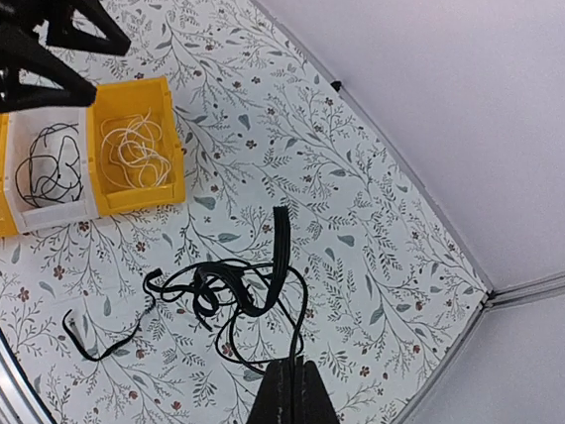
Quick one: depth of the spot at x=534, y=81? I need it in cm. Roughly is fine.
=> 37 centimetres.
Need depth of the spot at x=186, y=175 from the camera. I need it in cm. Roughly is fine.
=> 49 centimetres.
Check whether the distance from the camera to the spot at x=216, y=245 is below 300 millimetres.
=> Nope.
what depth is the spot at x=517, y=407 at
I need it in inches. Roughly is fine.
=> 13 inches.
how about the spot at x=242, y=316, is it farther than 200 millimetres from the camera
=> Yep.
